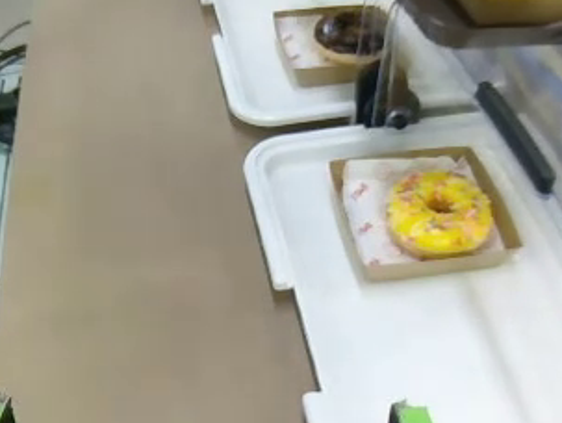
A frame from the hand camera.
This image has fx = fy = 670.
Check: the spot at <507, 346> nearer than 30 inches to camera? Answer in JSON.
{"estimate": true}
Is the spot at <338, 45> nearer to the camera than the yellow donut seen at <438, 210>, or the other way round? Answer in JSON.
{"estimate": "yellow donut seen at <438, 210>"}
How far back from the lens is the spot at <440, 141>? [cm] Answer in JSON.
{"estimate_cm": 65.5}
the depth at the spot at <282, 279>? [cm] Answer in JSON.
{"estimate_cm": 53.5}
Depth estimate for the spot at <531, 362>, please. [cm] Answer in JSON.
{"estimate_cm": 49.9}
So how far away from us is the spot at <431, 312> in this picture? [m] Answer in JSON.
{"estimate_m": 0.535}
